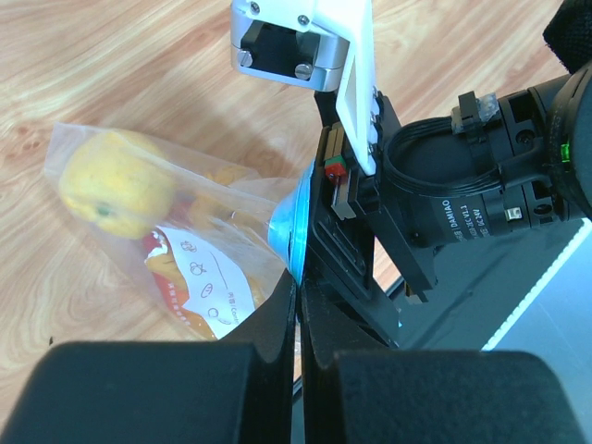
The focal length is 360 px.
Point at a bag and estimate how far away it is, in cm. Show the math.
Location: (179, 216)
Edges: (142, 288), (184, 148)
Apparent size = sqrt((184 - 142)^2 + (288 - 148)^2) = 146 px
Physical size: about 10.9 cm
Distance from the camera = focal length * physical size / apparent size = 360 * 10.9 / 146 = 26.9 cm
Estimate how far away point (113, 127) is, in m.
0.26
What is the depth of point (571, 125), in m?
0.11
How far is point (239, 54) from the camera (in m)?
0.12
